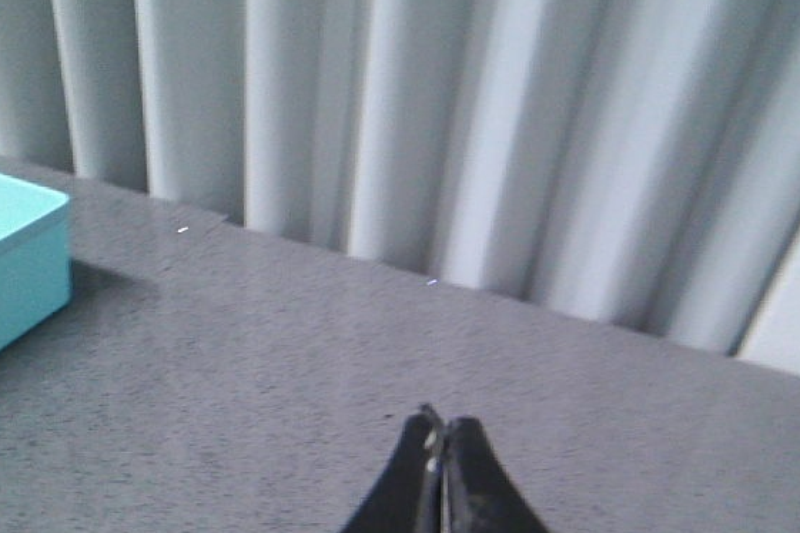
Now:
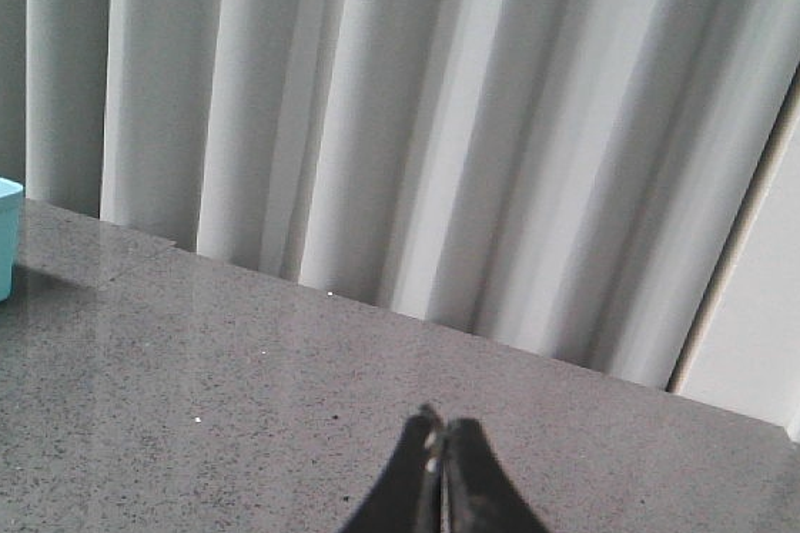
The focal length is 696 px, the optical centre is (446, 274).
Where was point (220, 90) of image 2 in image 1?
[251, 65]
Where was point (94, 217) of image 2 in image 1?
[145, 193]
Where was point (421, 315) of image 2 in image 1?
[474, 283]
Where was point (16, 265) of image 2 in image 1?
[73, 261]
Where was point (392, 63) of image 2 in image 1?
[428, 25]
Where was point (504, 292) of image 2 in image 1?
[558, 258]
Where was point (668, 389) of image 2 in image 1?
[734, 353]
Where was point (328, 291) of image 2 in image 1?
[379, 263]
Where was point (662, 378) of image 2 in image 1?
[729, 339]
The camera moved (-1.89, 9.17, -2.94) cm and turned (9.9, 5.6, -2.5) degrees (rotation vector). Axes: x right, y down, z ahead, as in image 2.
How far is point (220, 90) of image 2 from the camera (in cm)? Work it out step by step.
In image 1: (251, 65)
Lens distortion: small
Corrected for the turn = (251, 65) rotated by (-9.9, -5.6, 2.5) degrees = (191, 177)
Parallax in y = 177 - 90 = 87 px
Pixels from centre = 177 - 274 = -97 px
Depth = (focal length * move down - pixels from centre * move ahead) / parallax = (696 * 9.17 - (-97) * (-2.94)) / 87 = (6382.32 - 285.18) / 87 = 6097.14 / 87 = 70.1 cm
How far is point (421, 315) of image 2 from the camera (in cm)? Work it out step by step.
In image 1: (474, 283)
Lens distortion: small
Corrected for the turn = (474, 283) rotated by (-9.9, -5.6, 2.5) degrees = (403, 405)
Parallax in y = 405 - 315 = 90 px
Pixels from centre = 405 - 274 = 131 px
Depth = (focal length * move down - pixels from centre * move ahead) / parallax = (696 * 9.17 - 131 * (-2.94)) / 90 = (6382.32 - (-385.14)) / 90 = 6767.46 / 90 = 75.2 cm
